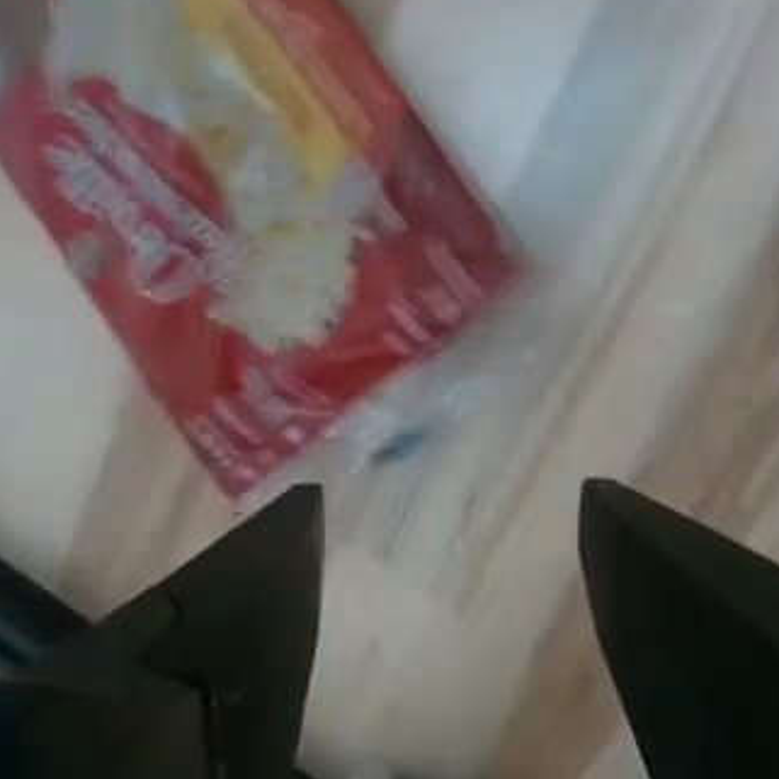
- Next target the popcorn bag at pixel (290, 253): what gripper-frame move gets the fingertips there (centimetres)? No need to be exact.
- 4 cm left, 1 cm up, 11 cm forward.
